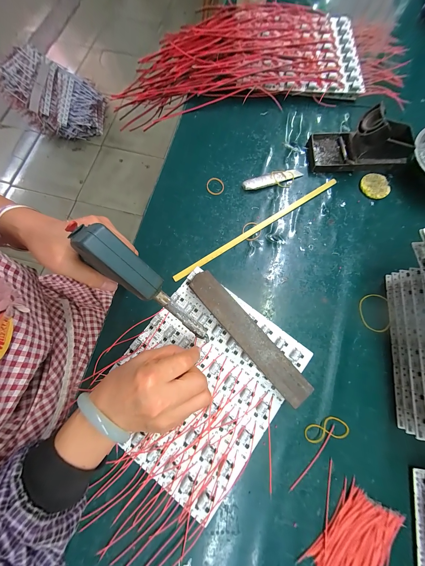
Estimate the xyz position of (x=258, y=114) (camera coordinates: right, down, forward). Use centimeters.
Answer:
(8.8, -32.2, 38.1)

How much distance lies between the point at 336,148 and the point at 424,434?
1.408 ft

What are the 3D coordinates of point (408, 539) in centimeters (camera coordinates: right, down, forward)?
(22.6, 29.6, 23.0)

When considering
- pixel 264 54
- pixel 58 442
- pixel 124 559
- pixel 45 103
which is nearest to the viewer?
pixel 58 442

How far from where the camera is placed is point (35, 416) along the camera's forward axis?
25.3cm

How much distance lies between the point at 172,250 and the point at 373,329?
1.038ft

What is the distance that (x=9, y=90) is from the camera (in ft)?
3.485

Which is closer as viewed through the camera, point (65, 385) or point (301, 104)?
point (65, 385)

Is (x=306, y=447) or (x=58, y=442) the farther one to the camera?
(x=306, y=447)

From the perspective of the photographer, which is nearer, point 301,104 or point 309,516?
point 309,516

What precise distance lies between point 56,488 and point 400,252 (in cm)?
51.3

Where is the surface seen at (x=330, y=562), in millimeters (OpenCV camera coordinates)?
(131, 311, 222)

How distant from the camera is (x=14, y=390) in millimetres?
189

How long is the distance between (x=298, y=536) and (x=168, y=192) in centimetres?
48.9

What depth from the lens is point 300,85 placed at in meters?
0.368

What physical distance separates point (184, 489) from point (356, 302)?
328 millimetres

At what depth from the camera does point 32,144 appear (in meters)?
1.278

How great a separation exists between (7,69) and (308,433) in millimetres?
1953

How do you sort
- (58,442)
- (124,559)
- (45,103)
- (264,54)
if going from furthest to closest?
(45,103) > (264,54) > (124,559) > (58,442)

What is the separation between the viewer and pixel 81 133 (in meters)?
1.245

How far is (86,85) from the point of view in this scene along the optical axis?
1.174 meters

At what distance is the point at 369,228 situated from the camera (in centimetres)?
32.2

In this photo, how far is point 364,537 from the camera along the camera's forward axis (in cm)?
22.5
